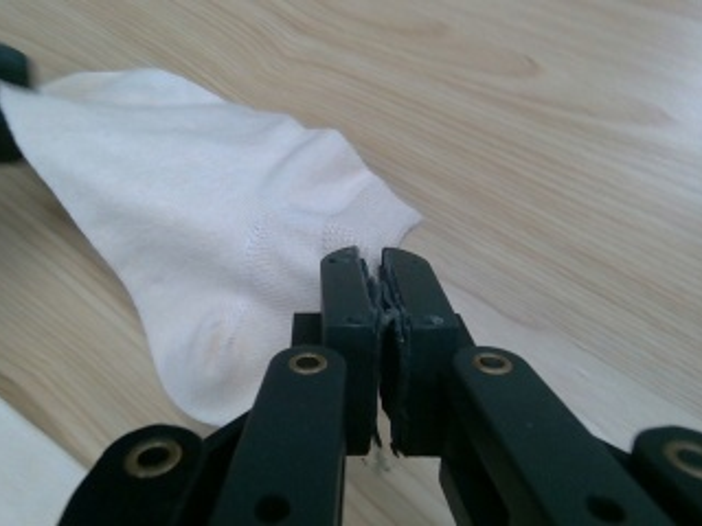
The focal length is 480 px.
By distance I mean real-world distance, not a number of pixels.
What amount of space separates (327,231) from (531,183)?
3.52 inches

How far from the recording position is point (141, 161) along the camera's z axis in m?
0.125

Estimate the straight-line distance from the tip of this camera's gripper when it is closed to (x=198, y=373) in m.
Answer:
0.048

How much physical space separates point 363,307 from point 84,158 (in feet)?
0.301

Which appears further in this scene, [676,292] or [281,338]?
[676,292]

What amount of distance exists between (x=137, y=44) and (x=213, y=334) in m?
0.170

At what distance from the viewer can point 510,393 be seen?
0.214 feet

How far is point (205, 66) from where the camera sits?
0.678 feet

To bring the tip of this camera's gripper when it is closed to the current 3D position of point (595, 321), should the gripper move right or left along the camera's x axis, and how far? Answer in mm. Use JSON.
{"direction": "right", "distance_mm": 69}

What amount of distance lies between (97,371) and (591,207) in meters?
0.172

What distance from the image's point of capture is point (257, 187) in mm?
123

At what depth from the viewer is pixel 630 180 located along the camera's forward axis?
0.164m

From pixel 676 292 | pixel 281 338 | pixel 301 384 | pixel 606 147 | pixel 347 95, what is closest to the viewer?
pixel 301 384

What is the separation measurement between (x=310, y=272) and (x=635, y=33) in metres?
0.174

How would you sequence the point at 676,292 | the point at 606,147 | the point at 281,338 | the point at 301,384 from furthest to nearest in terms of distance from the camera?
the point at 606,147, the point at 676,292, the point at 281,338, the point at 301,384

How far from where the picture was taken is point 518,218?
0.162 meters

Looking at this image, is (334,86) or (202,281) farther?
(334,86)

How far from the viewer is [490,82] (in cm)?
18.8

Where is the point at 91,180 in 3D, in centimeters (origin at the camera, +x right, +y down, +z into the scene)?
(-6.8, -2.2, 12.2)

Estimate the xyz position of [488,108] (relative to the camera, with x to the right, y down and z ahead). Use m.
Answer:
(0.052, -0.059, 0.182)

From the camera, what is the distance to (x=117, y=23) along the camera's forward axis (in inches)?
8.87

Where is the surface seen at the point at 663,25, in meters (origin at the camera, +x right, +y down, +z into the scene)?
(0.123, -0.094, 0.192)

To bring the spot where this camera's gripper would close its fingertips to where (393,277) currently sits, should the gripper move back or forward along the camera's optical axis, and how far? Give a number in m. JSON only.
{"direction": "back", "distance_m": 0.020}

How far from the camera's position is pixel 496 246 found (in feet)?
0.520

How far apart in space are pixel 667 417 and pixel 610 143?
93 millimetres

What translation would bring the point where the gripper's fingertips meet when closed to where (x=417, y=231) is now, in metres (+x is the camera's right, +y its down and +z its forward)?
(0.018, -0.017, 0.051)

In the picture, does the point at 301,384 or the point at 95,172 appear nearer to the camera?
the point at 301,384
